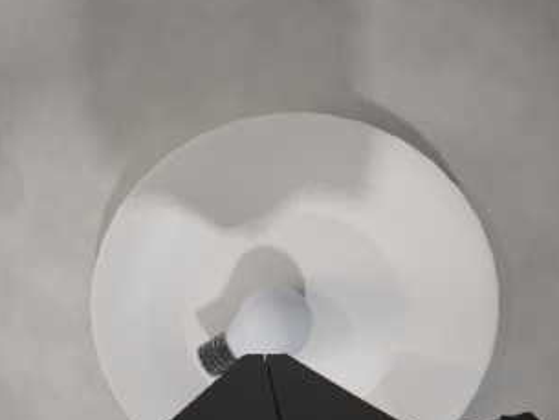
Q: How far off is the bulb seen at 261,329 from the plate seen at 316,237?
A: 0.050 m
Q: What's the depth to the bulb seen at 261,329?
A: 0.149 m
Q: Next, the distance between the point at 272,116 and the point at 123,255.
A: 0.090 m
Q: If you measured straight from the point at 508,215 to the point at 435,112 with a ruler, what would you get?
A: 0.062 m
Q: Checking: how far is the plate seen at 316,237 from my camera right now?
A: 0.177 m
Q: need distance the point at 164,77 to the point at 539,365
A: 0.254 m
